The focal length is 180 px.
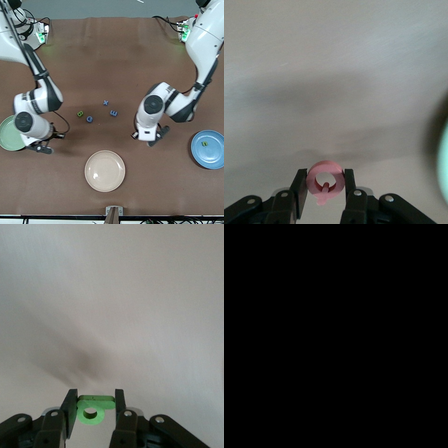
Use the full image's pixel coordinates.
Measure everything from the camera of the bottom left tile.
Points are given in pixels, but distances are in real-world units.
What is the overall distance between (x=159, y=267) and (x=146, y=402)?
0.15 m

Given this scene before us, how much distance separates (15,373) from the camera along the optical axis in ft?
0.64

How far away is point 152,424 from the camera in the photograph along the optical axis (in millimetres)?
107

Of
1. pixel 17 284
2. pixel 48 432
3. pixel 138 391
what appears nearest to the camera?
pixel 48 432

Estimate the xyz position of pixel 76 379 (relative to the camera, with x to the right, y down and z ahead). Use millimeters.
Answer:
(-40, 49, 199)

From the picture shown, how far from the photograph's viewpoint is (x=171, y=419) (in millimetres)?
111

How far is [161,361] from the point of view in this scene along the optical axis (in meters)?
0.20

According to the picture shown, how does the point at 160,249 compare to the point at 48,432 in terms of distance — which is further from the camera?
the point at 160,249

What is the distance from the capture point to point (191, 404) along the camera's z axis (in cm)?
21.0

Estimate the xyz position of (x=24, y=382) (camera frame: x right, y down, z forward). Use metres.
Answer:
(-0.097, 0.052, 0.196)

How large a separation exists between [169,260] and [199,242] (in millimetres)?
36

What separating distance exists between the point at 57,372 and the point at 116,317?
0.09 metres

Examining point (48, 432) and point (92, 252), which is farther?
point (92, 252)

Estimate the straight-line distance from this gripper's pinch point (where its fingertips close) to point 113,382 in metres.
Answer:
0.04

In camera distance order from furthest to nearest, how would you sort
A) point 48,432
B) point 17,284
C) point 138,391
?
point 138,391 → point 17,284 → point 48,432

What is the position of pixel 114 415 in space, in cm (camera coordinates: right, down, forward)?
(0.3, 9.2, 20.7)

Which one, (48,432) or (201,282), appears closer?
(48,432)

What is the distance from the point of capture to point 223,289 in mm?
196

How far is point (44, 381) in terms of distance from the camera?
19.8 cm

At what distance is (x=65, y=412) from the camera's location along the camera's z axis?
12.2 cm

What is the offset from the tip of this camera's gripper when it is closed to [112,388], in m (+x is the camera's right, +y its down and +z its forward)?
(0.015, -0.005, 0.040)

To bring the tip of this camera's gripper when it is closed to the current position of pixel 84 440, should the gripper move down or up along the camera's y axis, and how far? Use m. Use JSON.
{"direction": "down", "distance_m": 0.059}

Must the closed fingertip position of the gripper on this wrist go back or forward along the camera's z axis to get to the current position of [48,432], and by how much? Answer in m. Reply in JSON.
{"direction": "back", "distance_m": 0.074}

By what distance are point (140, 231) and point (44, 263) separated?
103 millimetres

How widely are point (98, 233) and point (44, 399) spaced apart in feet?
0.61

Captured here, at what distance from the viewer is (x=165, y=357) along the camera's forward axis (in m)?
0.20

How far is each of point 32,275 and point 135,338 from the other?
127 millimetres
